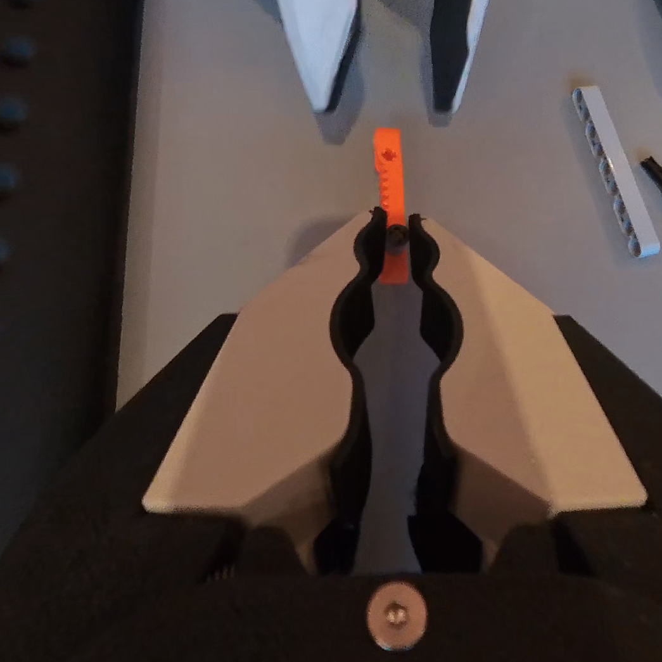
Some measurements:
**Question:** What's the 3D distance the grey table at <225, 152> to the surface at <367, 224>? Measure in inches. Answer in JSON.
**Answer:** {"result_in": 3.1}

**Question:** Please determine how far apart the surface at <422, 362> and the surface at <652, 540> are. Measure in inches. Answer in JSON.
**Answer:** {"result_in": 4.2}

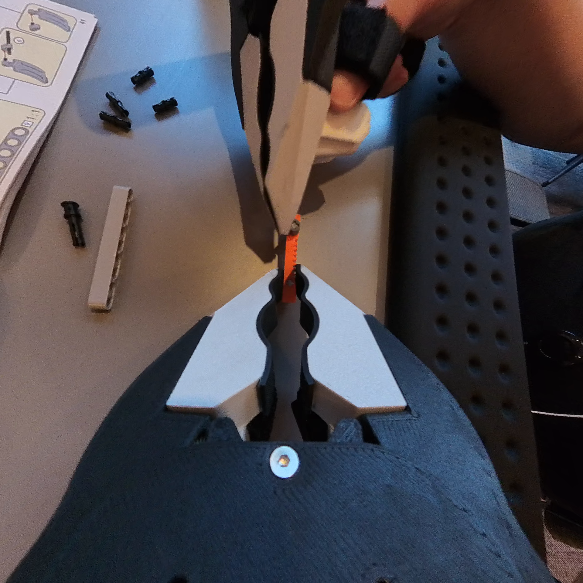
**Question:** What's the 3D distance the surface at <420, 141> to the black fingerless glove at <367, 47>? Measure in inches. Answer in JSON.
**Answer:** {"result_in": 4.7}

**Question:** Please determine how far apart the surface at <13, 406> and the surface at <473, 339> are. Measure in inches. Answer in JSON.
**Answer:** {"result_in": 9.8}

